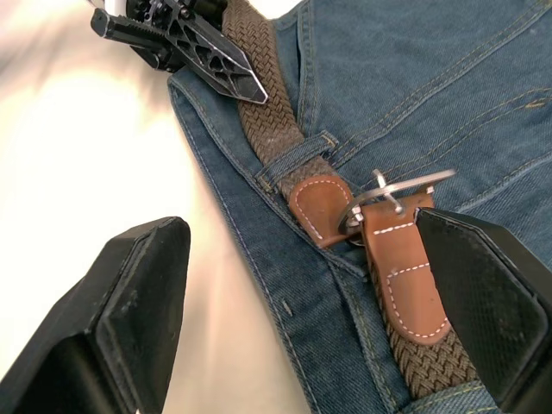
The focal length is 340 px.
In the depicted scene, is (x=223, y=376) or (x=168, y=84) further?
(x=168, y=84)

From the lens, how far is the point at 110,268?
6.5cm

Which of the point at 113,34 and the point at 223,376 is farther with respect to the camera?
the point at 113,34

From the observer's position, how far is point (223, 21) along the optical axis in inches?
8.77

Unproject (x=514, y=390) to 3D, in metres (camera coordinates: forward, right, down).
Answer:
(0.063, 0.045, 0.035)

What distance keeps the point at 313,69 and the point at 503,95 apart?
115mm

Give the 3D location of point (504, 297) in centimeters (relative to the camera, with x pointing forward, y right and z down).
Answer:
(6.2, 4.3, 1.8)

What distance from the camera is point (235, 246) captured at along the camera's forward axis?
0.599 ft

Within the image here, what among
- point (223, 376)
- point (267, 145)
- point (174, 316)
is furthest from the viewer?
point (267, 145)

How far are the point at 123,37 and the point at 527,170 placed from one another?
0.231 metres

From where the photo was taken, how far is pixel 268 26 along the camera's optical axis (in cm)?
22.8

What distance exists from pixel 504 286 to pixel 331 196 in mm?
105

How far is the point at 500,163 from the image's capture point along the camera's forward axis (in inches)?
6.45

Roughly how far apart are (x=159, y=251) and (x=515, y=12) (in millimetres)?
286

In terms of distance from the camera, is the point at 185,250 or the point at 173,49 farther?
the point at 173,49

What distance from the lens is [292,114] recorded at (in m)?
0.204

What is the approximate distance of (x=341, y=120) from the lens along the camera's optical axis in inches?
7.85

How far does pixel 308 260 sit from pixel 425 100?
121 millimetres

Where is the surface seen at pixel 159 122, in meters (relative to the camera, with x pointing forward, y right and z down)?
(0.250, -0.086, -0.061)

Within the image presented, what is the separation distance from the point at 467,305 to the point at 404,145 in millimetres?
127

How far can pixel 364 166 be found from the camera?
18.3 centimetres

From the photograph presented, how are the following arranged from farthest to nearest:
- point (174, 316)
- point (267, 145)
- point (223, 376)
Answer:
point (267, 145) > point (223, 376) > point (174, 316)

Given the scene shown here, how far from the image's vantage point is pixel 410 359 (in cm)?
12.6
